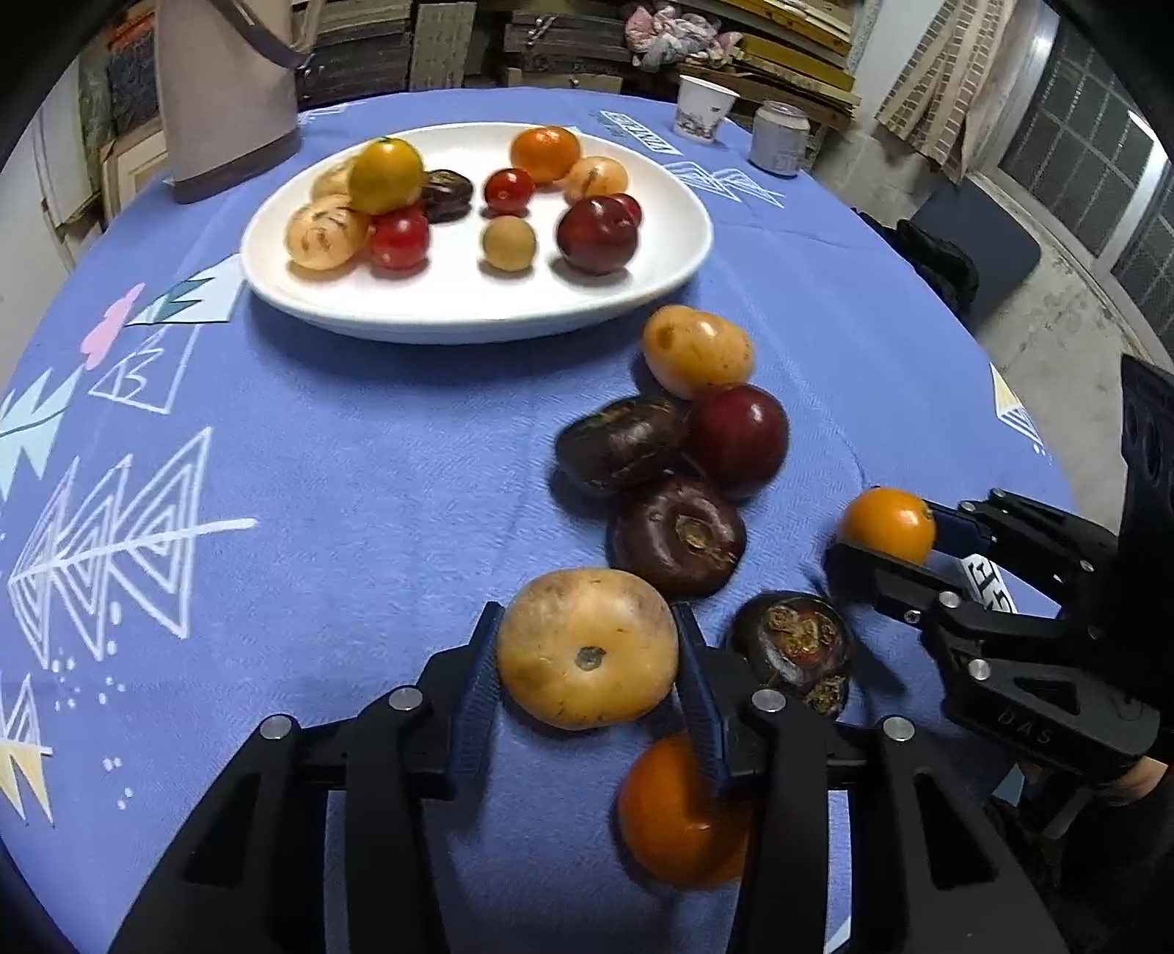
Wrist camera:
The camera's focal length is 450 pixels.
Is the dark red plum too wide to go between the gripper's fingers at their full opening of 5 centimeters?
Nope.
in terms of distance from the camera, is the mandarin farther or closer than the dark red plum?
closer
In terms of the image's left and right, which way does the tan round fruit at (587, 648) go to reach the dark dried-looking fruit at (792, 650)?
right
